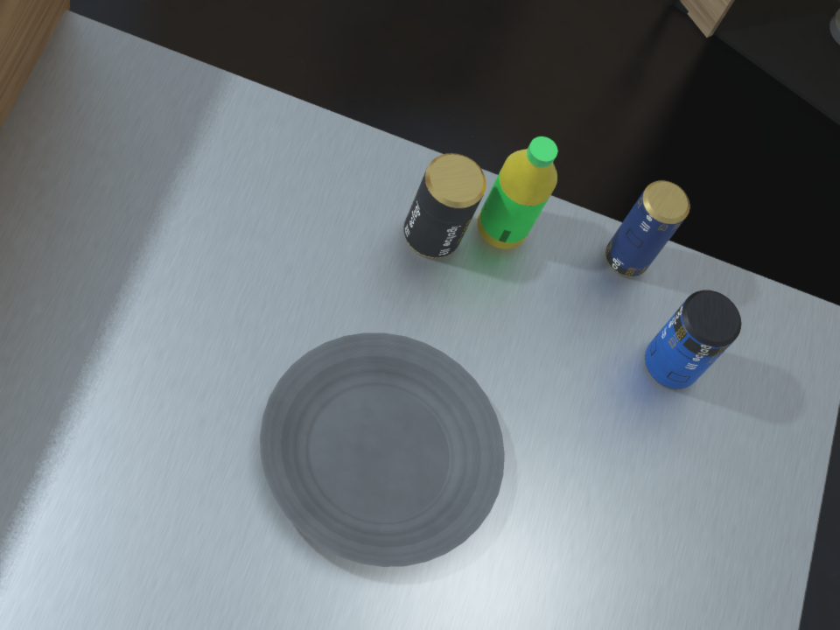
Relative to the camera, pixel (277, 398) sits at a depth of 1.53 m.
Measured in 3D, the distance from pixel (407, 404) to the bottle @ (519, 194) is 0.25 m.
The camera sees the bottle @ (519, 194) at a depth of 1.58 m.
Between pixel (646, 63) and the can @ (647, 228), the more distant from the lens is pixel (646, 63).
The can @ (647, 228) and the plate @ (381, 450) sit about 0.37 m from each other.
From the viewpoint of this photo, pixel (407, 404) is 1.57 m away.
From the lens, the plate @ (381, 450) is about 1.55 m away.
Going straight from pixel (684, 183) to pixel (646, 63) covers 0.26 m.
